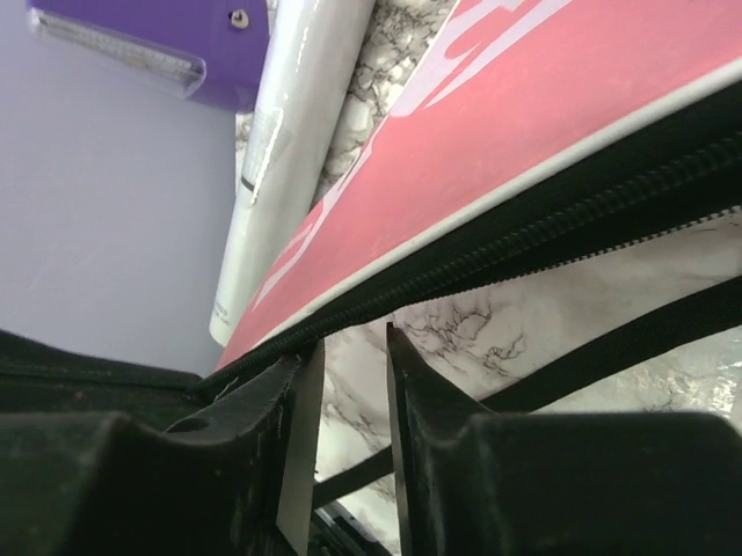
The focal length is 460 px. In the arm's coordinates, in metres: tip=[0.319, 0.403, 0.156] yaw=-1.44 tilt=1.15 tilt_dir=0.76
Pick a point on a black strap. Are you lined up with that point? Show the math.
Black strap: at (710, 312)
Where the gripper would land if it went straight down: (575, 309)
Gap right in the image ≈ 0.058 m
Gap up in the image ≈ 0.002 m
Image right, in the arm's axes = (cos(yaw), sin(yaw)) = (cos(-1.44), sin(-1.44)) = (0.130, -0.991)
Image up, in the arm's axes = (-sin(yaw), cos(yaw)) = (0.991, 0.130)
Move = gap right × image right + gap up × image up = 0.058 × (0.130, -0.991) + 0.002 × (0.991, 0.130) = (0.010, -0.057) m
Goal = tip + move = (0.319, 0.403) + (0.010, -0.057) = (0.329, 0.346) m
Length of the move = √(0.010² + (-0.057)²) = 0.058 m
Lined up (within 0.02 m)? 0.058 ≥ 0.02, so no
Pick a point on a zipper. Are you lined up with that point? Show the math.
Zipper: at (666, 180)
Where the gripper would land if it went straight down: (575, 309)
Gap right in the image ≈ 0.091 m
Gap up in the image ≈ 0.038 m
Image right, in the arm's axes = (cos(yaw), sin(yaw)) = (cos(-1.44), sin(-1.44)) = (0.130, -0.991)
Image up, in the arm's axes = (-sin(yaw), cos(yaw)) = (0.991, 0.130)
Move = gap right × image right + gap up × image up = 0.091 × (0.130, -0.991) + 0.038 × (0.991, 0.130) = (0.049, -0.085) m
Goal = tip + move = (0.319, 0.403) + (0.049, -0.085) = (0.368, 0.318) m
Length of the move = √(0.049² + (-0.085)²) = 0.098 m
Lined up (within 0.02 m)? 0.098 ≥ 0.02, so no
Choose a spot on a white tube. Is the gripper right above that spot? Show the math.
White tube: at (318, 34)
Where the gripper would land if it went straight down: (575, 309)
Gap right in the image ≈ -0.154 m
Gap up in the image ≈ 0.183 m
Image right, in the arm's axes = (cos(yaw), sin(yaw)) = (cos(-1.44), sin(-1.44)) = (0.130, -0.991)
Image up, in the arm's axes = (-sin(yaw), cos(yaw)) = (0.991, 0.130)
Move = gap right × image right + gap up × image up = -0.154 × (0.130, -0.991) + 0.183 × (0.991, 0.130) = (0.161, 0.176) m
Goal = tip + move = (0.319, 0.403) + (0.161, 0.176) = (0.480, 0.579) m
Length of the move = √(0.161² + 0.176²) = 0.239 m
Lined up (within 0.02 m)? 0.239 ≥ 0.02, so no
